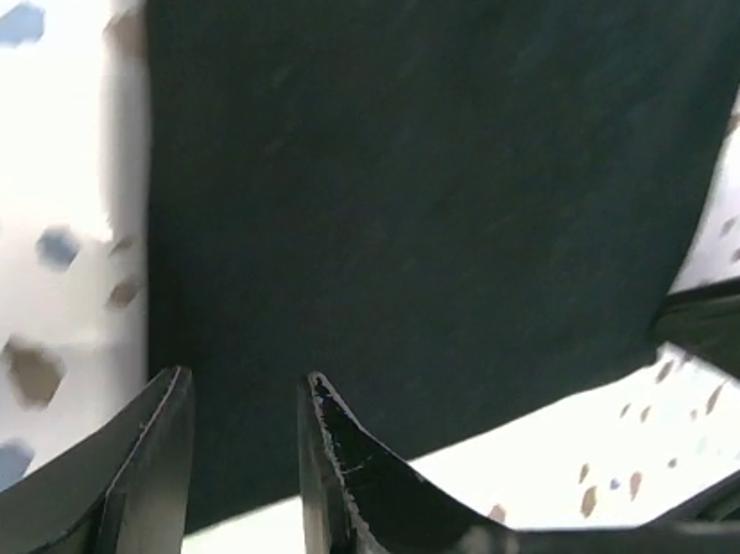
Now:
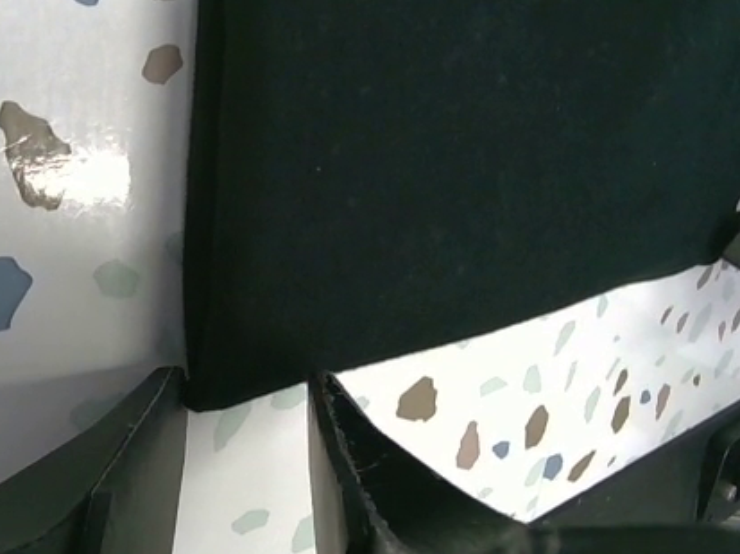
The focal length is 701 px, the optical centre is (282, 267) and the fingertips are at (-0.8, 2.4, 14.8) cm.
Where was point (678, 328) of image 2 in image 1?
[641, 421]
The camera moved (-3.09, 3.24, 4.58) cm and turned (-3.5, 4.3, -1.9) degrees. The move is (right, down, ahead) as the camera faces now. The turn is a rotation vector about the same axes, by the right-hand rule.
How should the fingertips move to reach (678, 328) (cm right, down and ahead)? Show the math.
In image 1: (641, 421)
Lens distortion: small
Without the rotation = (641, 421) rotated by (3.5, -4.3, 1.9) degrees = (569, 383)
Disparity in x = 569 - 678 = -109 px
Pixels from centre = 569 - 282 = 287 px
Depth = (focal length * move right - pixels from centre * move ahead) / disparity = (701 * (-3.09) - 287 * 4.58) / (-109) = (-2166.09 - 1314.46) / (-109) = -3480.55 / (-109) = 31.9 cm
Right of the camera ~ 18.2 cm
Down from the camera ~ 2.8 cm
Offset = (right, down, depth) - fingertips = (18.2, 2.8, 31.9) - (-0.8, 2.4, 14.8) = (19.0, 0.4, 17.1) cm
Is that point where the fingertips would close? no
